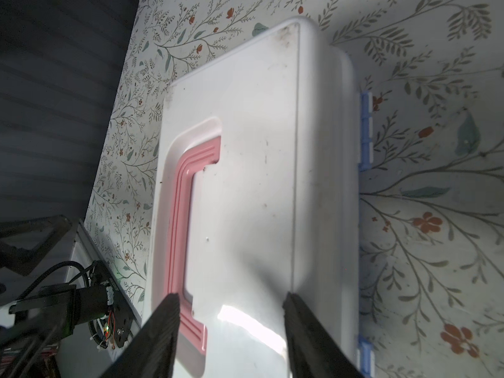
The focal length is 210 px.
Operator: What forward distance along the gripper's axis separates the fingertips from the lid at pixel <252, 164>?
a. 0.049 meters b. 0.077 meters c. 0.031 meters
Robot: a.
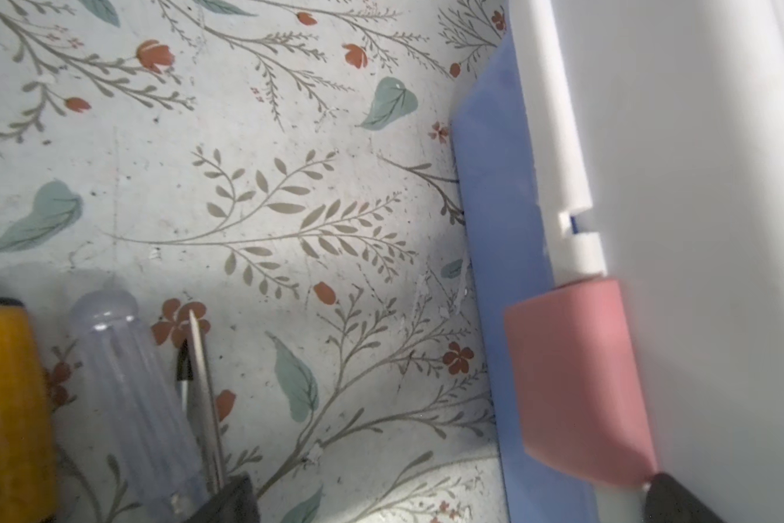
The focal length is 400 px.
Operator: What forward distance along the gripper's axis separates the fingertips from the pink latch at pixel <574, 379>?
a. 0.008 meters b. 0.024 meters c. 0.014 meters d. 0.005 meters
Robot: b.
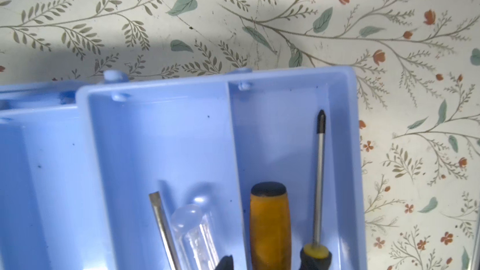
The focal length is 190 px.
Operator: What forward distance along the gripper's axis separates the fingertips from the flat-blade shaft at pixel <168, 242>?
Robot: 0.013 meters
